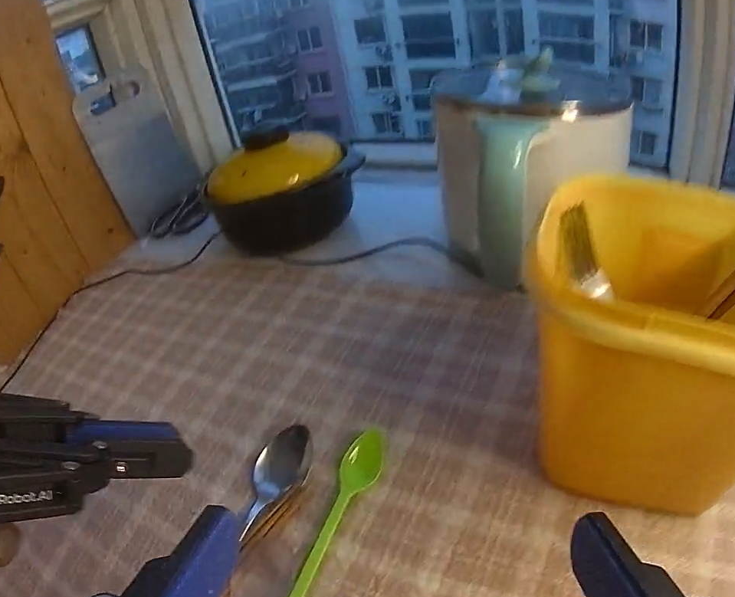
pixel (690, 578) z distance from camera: 16.7 cm
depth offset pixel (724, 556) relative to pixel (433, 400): -12.8 cm
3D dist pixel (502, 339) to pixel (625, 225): 13.7 cm
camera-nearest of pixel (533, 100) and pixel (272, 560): pixel (272, 560)
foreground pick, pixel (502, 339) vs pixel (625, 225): pixel (625, 225)
